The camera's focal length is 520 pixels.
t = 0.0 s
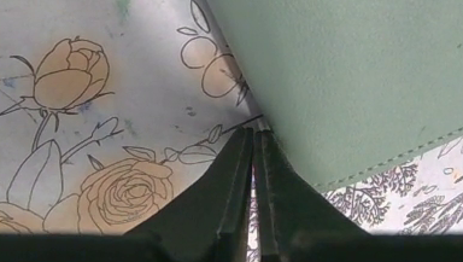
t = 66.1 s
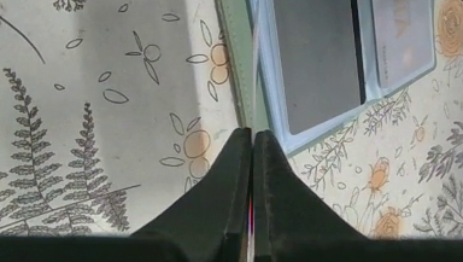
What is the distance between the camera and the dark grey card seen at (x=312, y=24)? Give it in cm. 22.4 centimeters
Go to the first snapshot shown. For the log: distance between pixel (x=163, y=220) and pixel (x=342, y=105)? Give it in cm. 6.2 centimeters
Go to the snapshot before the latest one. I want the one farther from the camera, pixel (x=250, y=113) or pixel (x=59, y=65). pixel (x=250, y=113)
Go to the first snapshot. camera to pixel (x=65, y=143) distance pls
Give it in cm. 13.1 centimeters
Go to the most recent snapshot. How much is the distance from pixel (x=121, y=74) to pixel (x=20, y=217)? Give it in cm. 5.5 centimeters
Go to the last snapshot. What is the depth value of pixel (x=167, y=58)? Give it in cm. 19.2 centimeters
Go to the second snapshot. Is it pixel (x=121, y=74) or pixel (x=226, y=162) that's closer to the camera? pixel (x=226, y=162)
